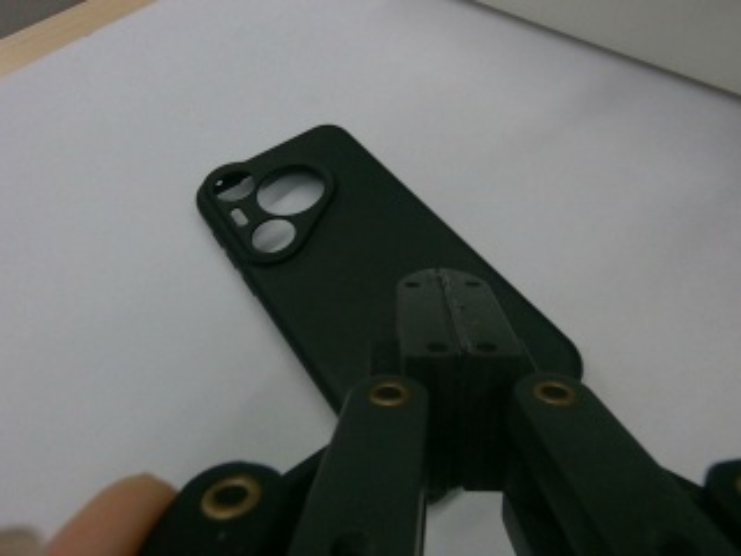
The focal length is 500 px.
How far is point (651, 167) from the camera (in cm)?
22.9
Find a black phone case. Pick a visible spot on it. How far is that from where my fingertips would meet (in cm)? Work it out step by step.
Where the fingertips would meet: pixel (441, 311), depth ≈ 11.4 cm
Black phone case: pixel (371, 237), depth ≈ 20.1 cm
Forward = object depth − fingertip depth = 20.1 − 11.4 = 8.7 cm
Right of the fingertips ≈ -2.0 cm
Down from the fingertips ≈ -2.4 cm
Distance = √(forward² + right² + down²) = √(8.7² + (-2.0)² + (-2.4)²) = 9.2 cm
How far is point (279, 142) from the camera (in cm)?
25.2
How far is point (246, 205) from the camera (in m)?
0.212
